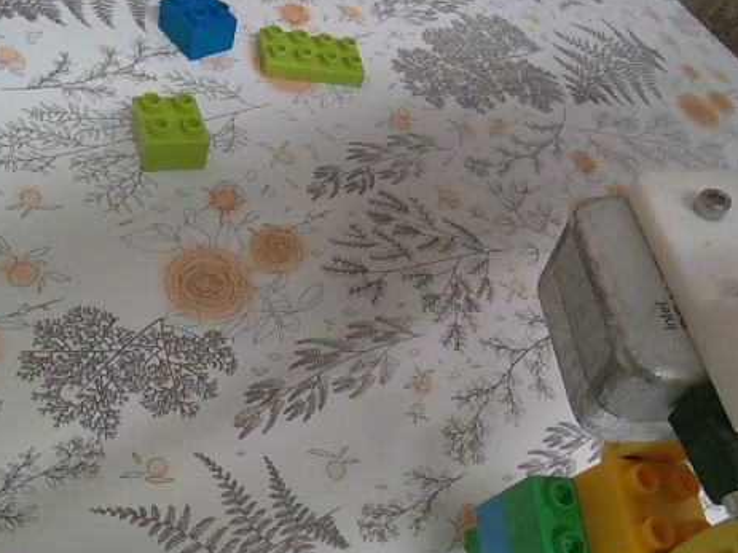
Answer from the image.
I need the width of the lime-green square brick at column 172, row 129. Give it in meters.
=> Maybe 0.034 m.
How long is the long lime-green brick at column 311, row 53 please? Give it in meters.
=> 0.064 m, roughly.
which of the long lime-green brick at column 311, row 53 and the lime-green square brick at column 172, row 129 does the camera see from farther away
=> Looks like the long lime-green brick.
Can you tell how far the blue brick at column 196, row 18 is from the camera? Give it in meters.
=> I'd estimate 0.340 m.
